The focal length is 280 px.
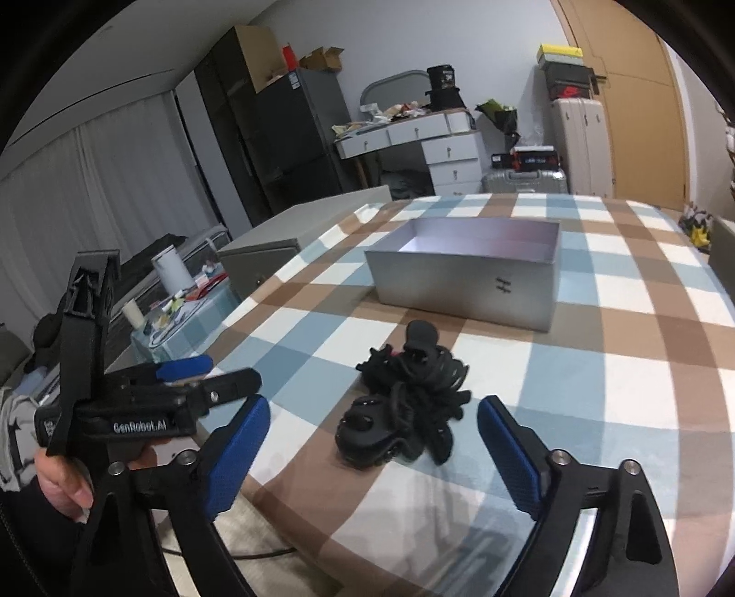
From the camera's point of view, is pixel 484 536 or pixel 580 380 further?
pixel 580 380

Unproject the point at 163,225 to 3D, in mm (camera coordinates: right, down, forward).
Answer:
(-2440, -1079, 2456)

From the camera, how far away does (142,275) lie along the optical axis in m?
1.454

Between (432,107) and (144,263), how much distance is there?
2272 millimetres

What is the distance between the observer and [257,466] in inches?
7.07

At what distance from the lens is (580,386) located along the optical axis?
155 mm

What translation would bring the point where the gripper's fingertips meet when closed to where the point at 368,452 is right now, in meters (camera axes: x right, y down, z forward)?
(-0.005, 0.037, 0.016)

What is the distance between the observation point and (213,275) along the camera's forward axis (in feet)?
3.480

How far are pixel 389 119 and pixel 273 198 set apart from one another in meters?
1.373

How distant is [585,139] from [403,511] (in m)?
1.774

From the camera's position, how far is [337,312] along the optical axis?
32.9cm

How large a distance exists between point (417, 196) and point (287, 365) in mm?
1966

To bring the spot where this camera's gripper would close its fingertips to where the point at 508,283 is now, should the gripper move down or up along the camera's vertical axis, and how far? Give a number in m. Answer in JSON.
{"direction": "up", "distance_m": 0.064}

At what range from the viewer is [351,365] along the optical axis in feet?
0.808

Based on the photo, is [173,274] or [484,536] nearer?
[484,536]

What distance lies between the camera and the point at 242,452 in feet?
0.271

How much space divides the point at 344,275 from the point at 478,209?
30.2 centimetres

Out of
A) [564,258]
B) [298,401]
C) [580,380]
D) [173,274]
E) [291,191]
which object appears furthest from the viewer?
[291,191]

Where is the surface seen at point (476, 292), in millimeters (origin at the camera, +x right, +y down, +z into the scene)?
(85, -22, 228)

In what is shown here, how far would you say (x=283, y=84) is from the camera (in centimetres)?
150.3

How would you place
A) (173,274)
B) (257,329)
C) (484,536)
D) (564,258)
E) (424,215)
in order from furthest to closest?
(173,274)
(424,215)
(257,329)
(564,258)
(484,536)

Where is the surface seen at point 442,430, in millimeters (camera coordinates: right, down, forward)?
(40, 68, 159)

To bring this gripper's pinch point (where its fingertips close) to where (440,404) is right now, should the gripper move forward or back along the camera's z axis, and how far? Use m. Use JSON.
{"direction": "forward", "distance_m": 0.041}

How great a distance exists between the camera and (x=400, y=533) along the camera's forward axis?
4.76 inches

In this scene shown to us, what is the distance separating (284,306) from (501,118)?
1859 millimetres

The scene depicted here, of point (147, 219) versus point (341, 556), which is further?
point (147, 219)

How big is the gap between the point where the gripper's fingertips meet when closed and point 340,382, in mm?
109
